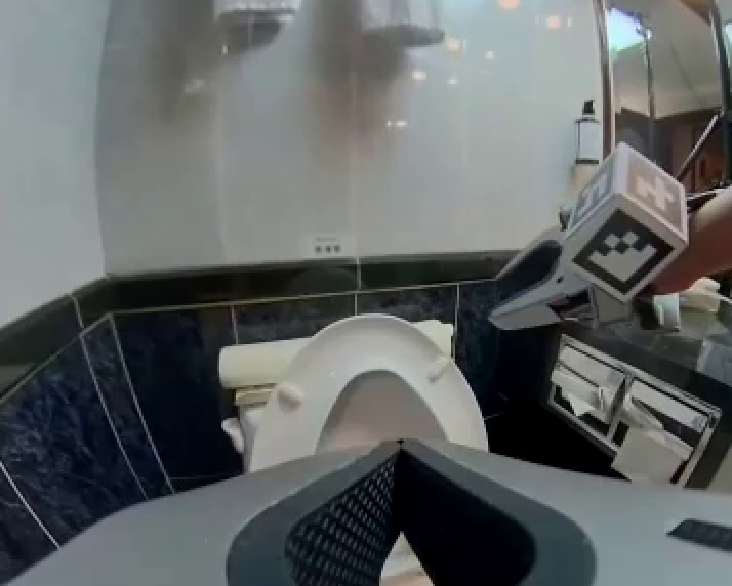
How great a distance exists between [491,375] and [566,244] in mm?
647

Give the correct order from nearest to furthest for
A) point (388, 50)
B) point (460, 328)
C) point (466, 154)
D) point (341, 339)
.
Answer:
point (341, 339)
point (388, 50)
point (466, 154)
point (460, 328)

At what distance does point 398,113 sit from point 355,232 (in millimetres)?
240

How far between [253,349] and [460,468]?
1.638ft

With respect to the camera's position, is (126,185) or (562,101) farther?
(562,101)

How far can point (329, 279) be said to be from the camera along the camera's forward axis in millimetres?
578

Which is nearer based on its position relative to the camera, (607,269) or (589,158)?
(607,269)

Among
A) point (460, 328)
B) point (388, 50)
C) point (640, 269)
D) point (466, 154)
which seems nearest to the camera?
point (640, 269)

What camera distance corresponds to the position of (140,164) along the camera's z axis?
44.2cm

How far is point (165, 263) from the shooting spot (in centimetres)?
49.6

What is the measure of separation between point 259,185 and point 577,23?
92.1 centimetres

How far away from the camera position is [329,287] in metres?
0.583

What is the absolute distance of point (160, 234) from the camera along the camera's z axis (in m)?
0.481

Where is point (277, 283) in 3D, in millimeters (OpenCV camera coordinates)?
(-160, -16, 555)

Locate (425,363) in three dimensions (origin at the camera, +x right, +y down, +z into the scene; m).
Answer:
(0.085, 0.104, 0.440)

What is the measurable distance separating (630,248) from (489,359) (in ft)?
2.052

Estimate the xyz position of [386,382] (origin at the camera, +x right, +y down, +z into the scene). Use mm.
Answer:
(27, 122, 415)

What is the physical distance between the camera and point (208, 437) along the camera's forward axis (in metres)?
0.599

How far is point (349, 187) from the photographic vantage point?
0.544 m

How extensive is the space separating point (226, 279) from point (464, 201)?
1.599ft

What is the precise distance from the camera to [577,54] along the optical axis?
1.905 feet

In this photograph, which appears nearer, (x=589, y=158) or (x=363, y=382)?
(x=363, y=382)

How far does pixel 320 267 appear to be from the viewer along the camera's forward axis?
56.7cm
